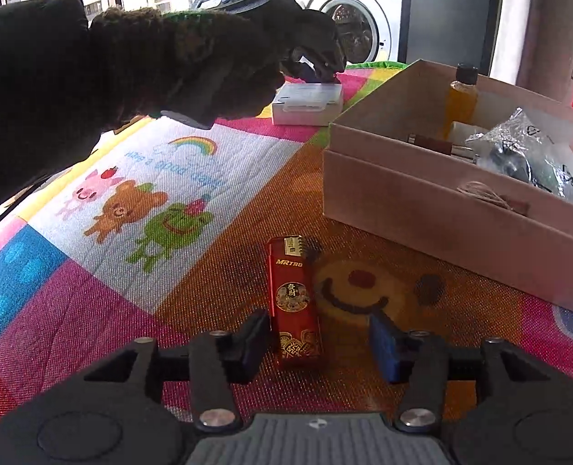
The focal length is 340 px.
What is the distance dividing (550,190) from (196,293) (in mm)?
216

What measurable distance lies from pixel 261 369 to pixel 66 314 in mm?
132

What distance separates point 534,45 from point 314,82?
1117mm

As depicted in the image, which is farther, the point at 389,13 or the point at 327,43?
the point at 389,13

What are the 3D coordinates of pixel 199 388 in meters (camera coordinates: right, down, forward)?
(-0.020, 0.034, 0.067)

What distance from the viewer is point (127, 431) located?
0.161ft

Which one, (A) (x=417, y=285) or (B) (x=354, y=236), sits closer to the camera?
(A) (x=417, y=285)

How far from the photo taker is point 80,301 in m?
0.186

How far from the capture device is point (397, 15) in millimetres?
1054

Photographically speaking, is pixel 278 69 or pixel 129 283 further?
pixel 278 69

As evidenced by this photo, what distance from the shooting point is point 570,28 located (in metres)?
0.726

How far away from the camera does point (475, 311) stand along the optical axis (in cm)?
16.2

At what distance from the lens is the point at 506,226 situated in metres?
0.150

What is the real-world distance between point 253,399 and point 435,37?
129.1cm

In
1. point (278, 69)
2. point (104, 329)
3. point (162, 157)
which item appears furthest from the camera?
point (162, 157)

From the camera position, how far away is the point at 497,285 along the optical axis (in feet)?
0.564

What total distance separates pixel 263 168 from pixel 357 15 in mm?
1340

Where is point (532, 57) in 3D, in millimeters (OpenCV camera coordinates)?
(876, -653, 875)

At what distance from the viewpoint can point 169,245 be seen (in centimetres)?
21.8

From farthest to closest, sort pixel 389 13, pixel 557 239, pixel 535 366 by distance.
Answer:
1. pixel 389 13
2. pixel 557 239
3. pixel 535 366

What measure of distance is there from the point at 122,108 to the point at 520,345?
0.286 metres

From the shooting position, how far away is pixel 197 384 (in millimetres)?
69

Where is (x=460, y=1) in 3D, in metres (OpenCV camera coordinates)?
(0.565, -0.795, 0.844)
